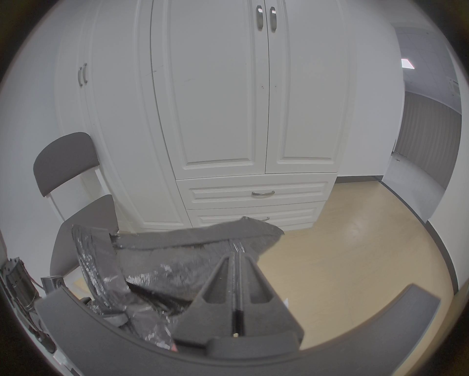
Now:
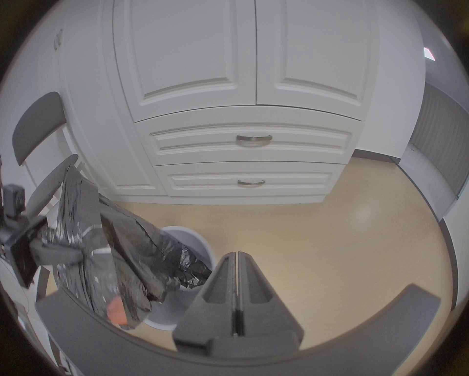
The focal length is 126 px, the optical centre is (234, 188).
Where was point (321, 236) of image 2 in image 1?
[312, 253]
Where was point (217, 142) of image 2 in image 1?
[238, 195]
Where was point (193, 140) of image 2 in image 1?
[221, 195]
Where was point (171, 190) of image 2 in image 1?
[197, 226]
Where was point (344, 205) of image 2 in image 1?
[330, 227]
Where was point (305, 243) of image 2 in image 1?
[301, 259]
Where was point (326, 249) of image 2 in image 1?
[317, 262]
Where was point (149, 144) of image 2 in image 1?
[186, 195]
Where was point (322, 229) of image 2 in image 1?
[313, 248]
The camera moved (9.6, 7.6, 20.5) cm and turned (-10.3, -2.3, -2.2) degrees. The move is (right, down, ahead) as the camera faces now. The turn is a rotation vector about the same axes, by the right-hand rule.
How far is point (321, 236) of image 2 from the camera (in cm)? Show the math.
Same point in image 1: (312, 253)
Lens distortion: too large to triangulate
Estimated depth ≈ 47.7 cm
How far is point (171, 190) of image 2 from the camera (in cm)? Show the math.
Same point in image 1: (197, 226)
Lens distortion: too large to triangulate
Estimated depth ≈ 55.6 cm
